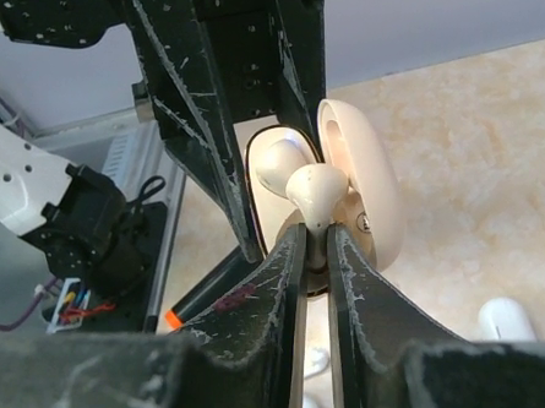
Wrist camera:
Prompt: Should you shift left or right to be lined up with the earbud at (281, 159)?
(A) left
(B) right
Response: A

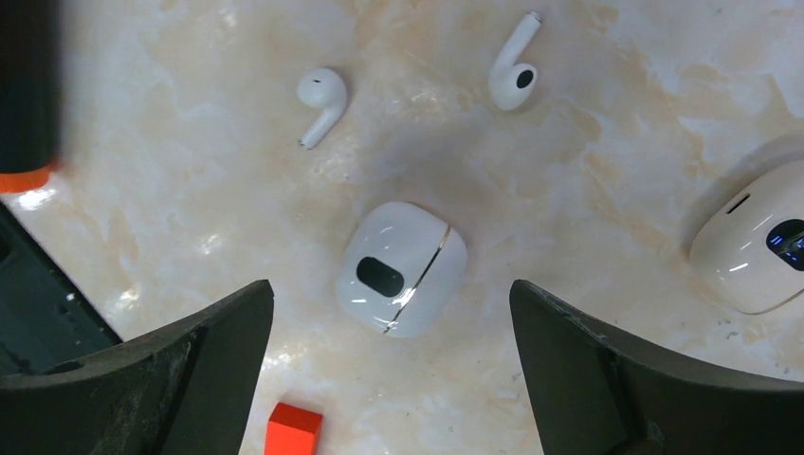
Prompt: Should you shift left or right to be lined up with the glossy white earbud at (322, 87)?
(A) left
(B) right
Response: A

